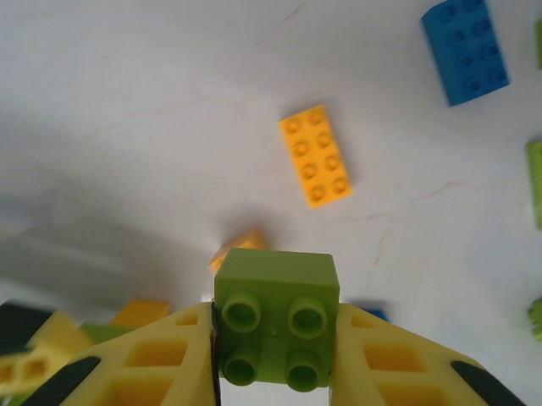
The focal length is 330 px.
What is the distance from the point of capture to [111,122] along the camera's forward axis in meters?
0.247

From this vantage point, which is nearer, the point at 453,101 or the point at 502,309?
the point at 453,101

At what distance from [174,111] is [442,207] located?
0.209m

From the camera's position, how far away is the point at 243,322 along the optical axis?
82 millimetres

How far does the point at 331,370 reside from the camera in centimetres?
7.9

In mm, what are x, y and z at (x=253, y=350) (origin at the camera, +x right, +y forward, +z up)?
(-4, 85, -38)

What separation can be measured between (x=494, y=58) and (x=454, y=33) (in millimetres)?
30

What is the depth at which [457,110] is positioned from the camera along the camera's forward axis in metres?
0.232

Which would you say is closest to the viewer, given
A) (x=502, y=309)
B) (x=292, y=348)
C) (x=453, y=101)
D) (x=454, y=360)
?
(x=454, y=360)

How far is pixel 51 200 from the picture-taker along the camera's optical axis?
25.9 centimetres

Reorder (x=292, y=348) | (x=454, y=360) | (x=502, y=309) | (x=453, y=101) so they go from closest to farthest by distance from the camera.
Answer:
1. (x=454, y=360)
2. (x=292, y=348)
3. (x=453, y=101)
4. (x=502, y=309)

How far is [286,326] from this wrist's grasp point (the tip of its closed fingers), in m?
0.011

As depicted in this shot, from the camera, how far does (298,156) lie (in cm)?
22.2

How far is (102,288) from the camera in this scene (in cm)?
26.8

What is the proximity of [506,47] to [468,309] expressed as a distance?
0.190m

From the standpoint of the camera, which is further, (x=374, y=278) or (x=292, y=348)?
(x=374, y=278)

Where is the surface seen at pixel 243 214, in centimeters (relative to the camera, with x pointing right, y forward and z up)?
(-2.0, 25.2, -0.9)

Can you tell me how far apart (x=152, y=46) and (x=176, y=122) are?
56 millimetres

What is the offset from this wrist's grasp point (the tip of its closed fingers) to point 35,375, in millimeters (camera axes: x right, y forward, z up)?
(-120, 73, -54)

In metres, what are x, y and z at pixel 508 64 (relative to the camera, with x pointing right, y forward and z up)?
(0.164, 0.226, 0.095)

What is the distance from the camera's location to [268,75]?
236 mm

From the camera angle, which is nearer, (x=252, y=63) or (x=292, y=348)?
(x=292, y=348)

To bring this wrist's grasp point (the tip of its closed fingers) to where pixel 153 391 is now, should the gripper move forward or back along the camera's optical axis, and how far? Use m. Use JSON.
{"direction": "back", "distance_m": 0.035}

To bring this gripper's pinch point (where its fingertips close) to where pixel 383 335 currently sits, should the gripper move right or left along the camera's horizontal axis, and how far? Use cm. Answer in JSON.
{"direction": "right", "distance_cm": 2.4}

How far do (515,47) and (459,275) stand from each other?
16.4 centimetres

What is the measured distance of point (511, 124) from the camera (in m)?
0.231

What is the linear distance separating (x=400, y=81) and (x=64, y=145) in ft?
0.828
